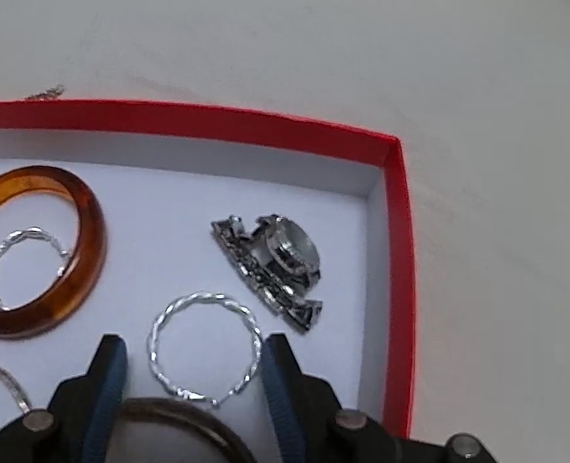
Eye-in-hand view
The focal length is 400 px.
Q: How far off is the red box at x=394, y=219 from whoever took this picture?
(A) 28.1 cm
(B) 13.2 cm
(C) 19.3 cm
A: B
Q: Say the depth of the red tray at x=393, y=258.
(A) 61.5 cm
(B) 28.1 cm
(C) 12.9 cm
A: C
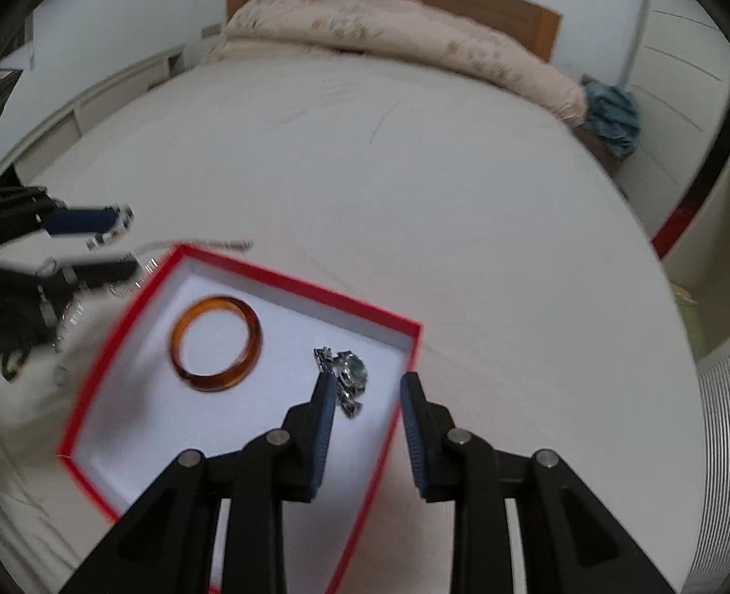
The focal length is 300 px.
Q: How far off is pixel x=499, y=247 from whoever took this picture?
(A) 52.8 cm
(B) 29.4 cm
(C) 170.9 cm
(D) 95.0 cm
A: B
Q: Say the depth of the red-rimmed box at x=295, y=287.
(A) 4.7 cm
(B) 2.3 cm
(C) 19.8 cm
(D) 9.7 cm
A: C
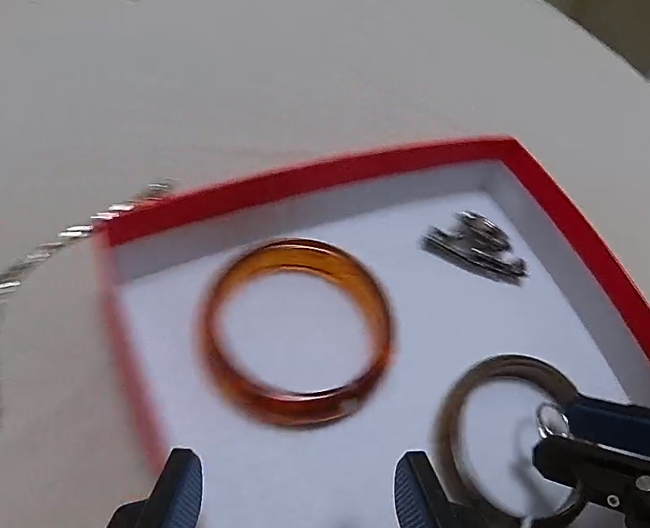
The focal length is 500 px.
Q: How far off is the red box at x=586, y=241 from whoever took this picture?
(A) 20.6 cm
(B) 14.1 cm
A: A
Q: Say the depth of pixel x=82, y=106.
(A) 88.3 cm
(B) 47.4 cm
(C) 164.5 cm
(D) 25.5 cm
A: D
